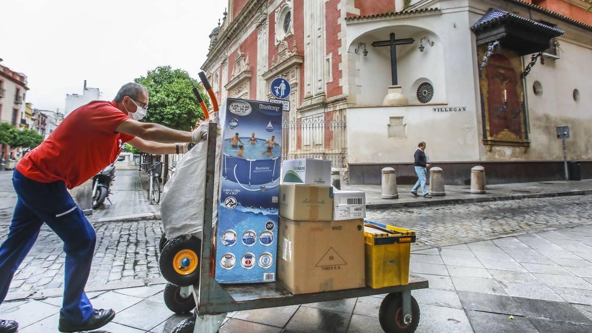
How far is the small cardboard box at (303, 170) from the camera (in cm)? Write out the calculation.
Endpoints: (281, 169), (331, 172)
Real size ≈ 34.9 cm
Size in pixels = √((331 - 281)² + (172 - 169)²) = 50 px
Focal length ≈ 340 px
Distance from the camera = focal length · real size / size in pixels = 340 · 34.9 / 50 = 237.3 cm
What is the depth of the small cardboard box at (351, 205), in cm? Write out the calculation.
Endpoints: (333, 205), (365, 205)
Real size ≈ 21.7 cm
Size in pixels = 365 - 333 = 32 px
Distance from the camera = focal length · real size / size in pixels = 340 · 21.7 / 32 = 230.6 cm
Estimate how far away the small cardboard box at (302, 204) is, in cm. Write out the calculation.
Endpoints: (278, 202), (333, 202)
Real size ≈ 35.3 cm
Size in pixels = 333 - 278 = 55 px
Distance from the camera = focal length · real size / size in pixels = 340 · 35.3 / 55 = 218.2 cm
